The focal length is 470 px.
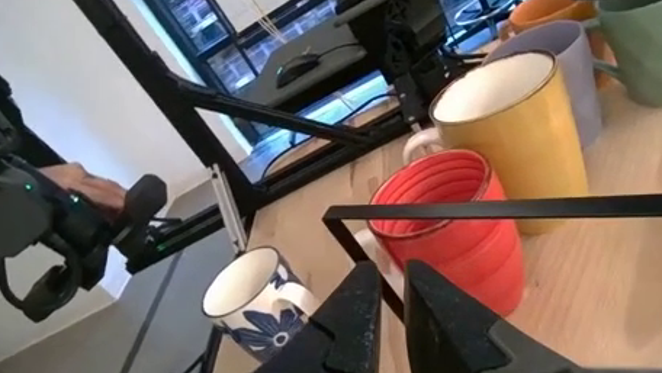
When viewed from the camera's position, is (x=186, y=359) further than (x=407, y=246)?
Yes

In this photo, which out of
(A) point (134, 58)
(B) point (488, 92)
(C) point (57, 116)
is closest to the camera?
(B) point (488, 92)

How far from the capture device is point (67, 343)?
303.0cm

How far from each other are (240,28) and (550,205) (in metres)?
3.337

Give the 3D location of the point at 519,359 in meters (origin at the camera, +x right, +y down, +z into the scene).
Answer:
(0.025, 0.023, 0.061)

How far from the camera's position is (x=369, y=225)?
0.969ft

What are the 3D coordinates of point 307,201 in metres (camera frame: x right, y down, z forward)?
(-0.036, 0.023, 0.741)

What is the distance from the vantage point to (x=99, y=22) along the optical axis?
667 mm

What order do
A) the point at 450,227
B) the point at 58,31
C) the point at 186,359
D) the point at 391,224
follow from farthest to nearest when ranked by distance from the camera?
the point at 58,31, the point at 186,359, the point at 391,224, the point at 450,227

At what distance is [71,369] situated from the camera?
269.9cm

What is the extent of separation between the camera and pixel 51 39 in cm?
298.4

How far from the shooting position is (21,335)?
3.252m

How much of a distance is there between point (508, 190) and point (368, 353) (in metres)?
0.298

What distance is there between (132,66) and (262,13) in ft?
8.783

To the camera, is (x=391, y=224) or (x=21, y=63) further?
(x=21, y=63)

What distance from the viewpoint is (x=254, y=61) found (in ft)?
11.176

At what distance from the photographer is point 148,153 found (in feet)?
11.217

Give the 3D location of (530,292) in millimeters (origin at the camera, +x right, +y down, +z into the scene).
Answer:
(141, 75, 323)

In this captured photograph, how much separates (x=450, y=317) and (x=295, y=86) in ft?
3.456

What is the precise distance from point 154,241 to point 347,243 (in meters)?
0.695

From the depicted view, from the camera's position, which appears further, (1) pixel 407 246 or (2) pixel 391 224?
(2) pixel 391 224

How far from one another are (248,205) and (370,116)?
0.273m

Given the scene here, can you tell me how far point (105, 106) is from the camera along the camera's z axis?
10.568 ft
